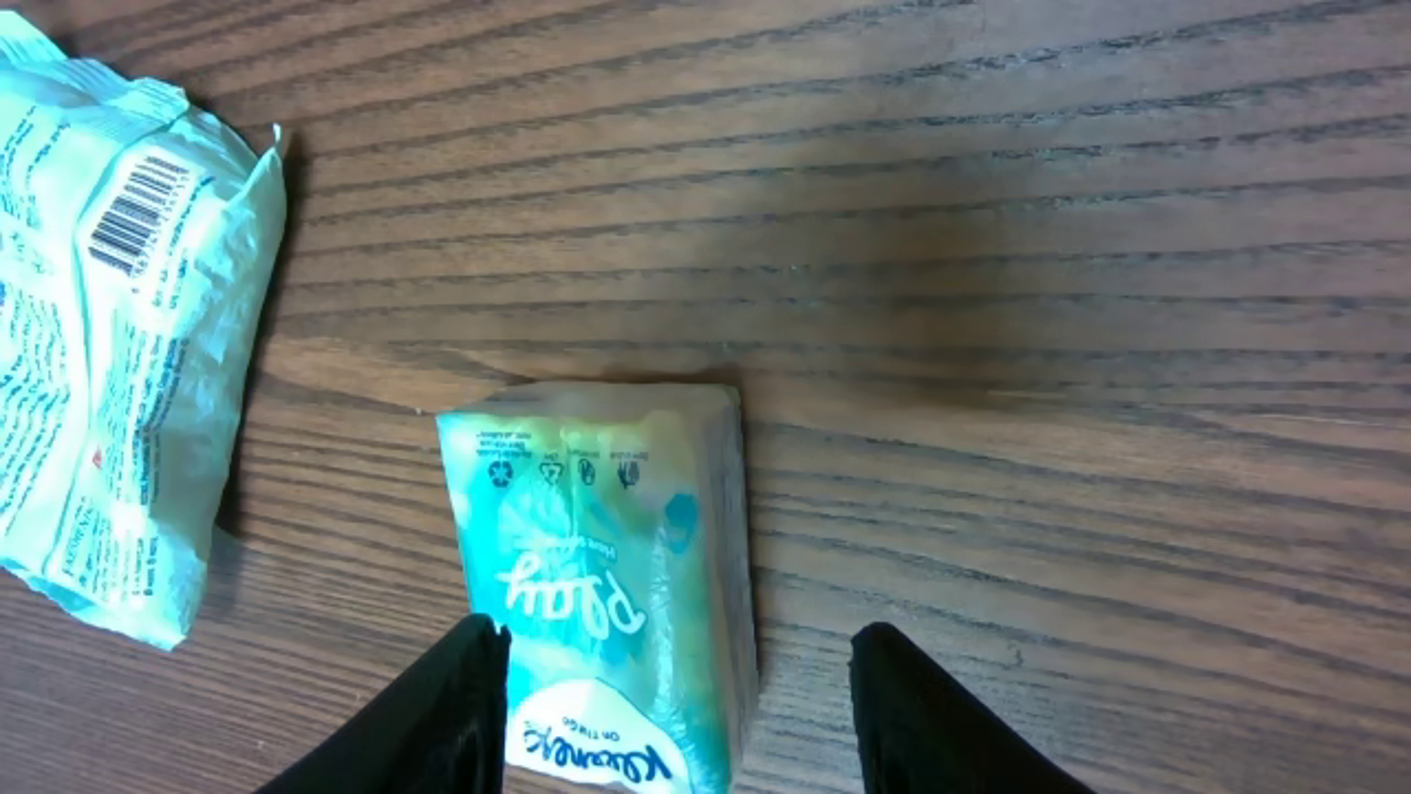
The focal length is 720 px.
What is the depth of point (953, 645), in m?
0.14
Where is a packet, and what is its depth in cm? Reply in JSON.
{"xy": [139, 195], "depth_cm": 13.9}
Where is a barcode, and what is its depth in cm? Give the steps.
Pixel: (124, 234)
Opposite edges: (112, 265), (161, 159)
Apparent size = √((161 − 112)² + (265 − 159)²) = 117 px
Actual size ≈ 2.3 cm
Depth = focal length × actual size ÷ apparent size = 720 × 2.3 ÷ 117 = 14.2 cm
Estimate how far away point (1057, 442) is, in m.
0.12
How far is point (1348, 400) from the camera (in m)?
0.11
